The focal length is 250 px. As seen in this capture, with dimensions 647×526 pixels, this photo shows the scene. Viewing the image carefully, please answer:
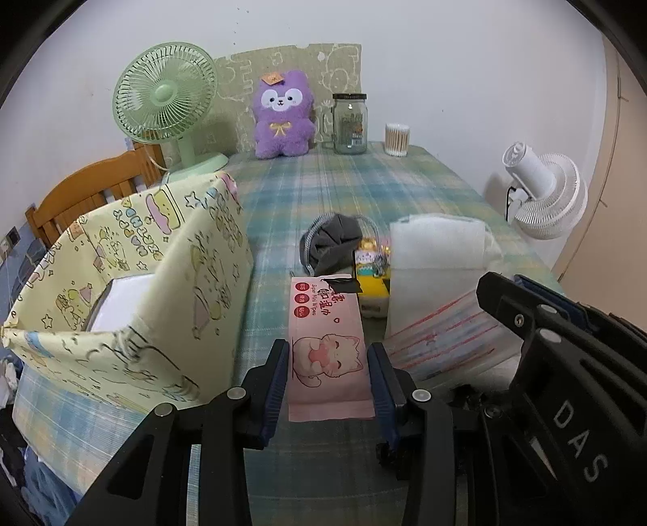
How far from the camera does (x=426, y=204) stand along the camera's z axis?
1.050 ft

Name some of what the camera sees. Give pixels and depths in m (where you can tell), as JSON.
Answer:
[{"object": "grey pouch", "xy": [333, 240], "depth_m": 0.198}, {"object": "glass jar", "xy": [350, 124]}, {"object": "green desk fan", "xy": [165, 101], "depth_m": 0.288}, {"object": "small yellow packet", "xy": [372, 284], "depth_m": 0.177}, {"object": "purple plush bear", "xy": [282, 115], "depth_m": 0.436}, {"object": "pale yellow fabric bin", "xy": [141, 284]}]

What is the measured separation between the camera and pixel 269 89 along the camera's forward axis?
420mm

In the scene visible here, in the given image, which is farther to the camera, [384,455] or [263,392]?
[384,455]

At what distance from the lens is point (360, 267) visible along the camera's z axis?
19.1 centimetres

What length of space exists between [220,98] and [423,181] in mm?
529

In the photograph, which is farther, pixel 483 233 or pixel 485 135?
pixel 485 135

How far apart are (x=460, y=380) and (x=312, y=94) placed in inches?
25.14

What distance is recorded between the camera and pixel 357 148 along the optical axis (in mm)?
479

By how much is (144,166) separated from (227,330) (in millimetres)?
690

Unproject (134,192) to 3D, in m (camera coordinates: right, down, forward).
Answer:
(-0.609, -0.289, 0.580)

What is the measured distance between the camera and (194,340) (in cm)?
10.3

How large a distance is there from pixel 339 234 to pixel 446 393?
0.141 m

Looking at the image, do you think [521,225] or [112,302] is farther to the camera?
[521,225]

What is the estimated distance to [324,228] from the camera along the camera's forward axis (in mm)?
195

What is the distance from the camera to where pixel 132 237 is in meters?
0.182

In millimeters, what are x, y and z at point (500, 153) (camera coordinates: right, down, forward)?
(555, -414, 570)

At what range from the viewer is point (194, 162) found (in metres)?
0.479
